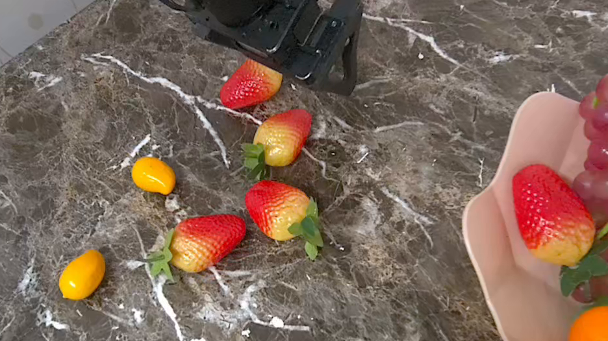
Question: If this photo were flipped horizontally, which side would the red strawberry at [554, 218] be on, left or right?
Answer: Left.

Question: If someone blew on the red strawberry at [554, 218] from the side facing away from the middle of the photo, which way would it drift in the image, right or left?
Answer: Left.

